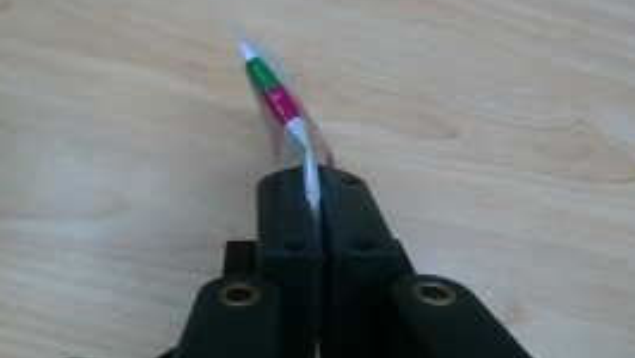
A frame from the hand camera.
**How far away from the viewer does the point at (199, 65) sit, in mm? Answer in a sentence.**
The point at (199, 65) has a depth from the camera of 177 mm.

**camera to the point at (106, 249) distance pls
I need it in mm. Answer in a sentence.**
The point at (106, 249) has a depth from the camera of 138 mm.

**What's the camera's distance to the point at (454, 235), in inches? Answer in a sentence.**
The distance between the lens and the point at (454, 235) is 6.5 in.

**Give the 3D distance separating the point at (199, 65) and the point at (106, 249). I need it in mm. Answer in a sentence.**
In the real scene, the point at (199, 65) and the point at (106, 249) are separated by 73 mm, point to point.

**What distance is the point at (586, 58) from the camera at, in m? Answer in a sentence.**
Seen from the camera, the point at (586, 58) lies at a depth of 0.219 m.

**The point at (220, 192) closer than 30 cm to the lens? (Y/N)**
Y

